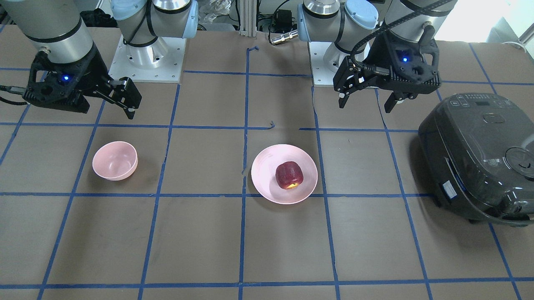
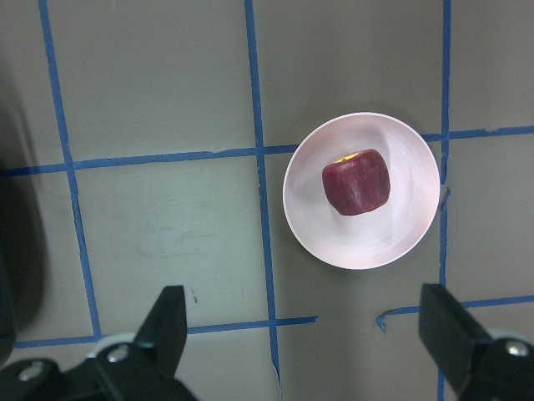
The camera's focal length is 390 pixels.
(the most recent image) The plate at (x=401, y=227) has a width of one hundred ninety-six millimetres.
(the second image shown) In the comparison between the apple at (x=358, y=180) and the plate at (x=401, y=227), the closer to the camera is the apple.
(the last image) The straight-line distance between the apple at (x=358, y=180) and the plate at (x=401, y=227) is one hundred twenty-nine millimetres.
